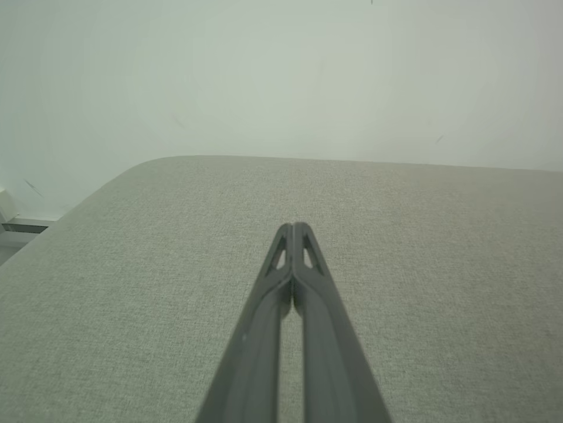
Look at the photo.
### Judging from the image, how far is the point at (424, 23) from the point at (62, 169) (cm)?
91.5 cm

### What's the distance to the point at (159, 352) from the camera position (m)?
0.201 m

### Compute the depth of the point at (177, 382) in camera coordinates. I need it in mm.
185 mm

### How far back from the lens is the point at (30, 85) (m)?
0.657 m

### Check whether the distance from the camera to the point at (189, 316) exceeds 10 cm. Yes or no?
yes

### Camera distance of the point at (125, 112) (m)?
0.670 m

